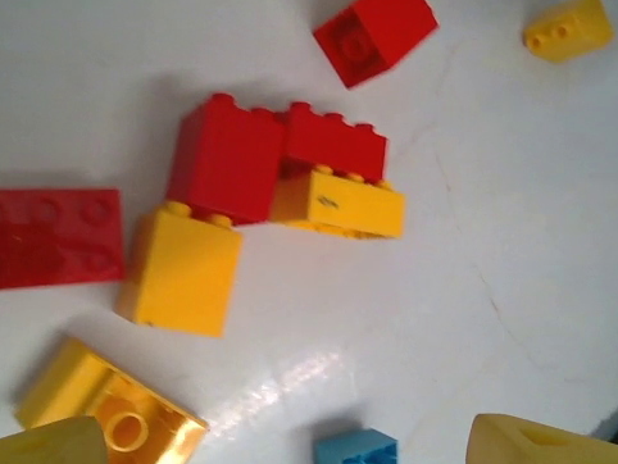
If the frame stays fixed, which way must the picture move to put the yellow lego seen at x=150, y=435 in the centre, left or right? Right.
Suppose I rotate this shot 90° clockwise to make it portrait. Will the yellow brick seen at x=178, y=283 sit higher or lower in the frame than the blue lego seen at x=355, y=463? Higher.
If the image were mirrored left to right before planning, on which side, right or left, would the yellow brick seen at x=178, y=283 appear? Right.
Horizontally speaking, is the blue lego seen at x=355, y=463 between the yellow lego seen at x=150, y=435 and the right edge of the image? Yes.
